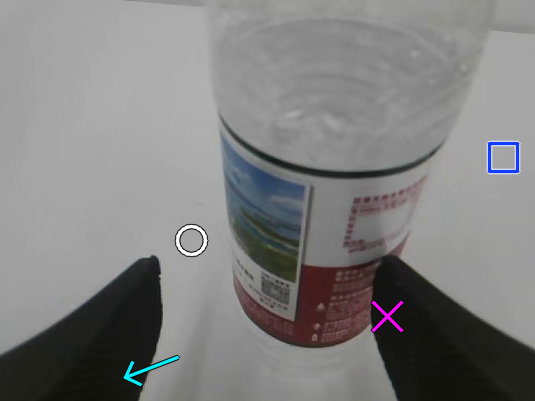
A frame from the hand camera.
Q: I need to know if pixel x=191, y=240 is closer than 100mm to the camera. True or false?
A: False
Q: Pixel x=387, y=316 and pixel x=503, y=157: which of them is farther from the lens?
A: Pixel x=503, y=157
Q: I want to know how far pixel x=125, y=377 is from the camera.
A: 92mm
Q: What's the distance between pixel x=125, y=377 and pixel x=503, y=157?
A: 270mm
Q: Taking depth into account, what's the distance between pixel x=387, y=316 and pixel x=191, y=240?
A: 141mm
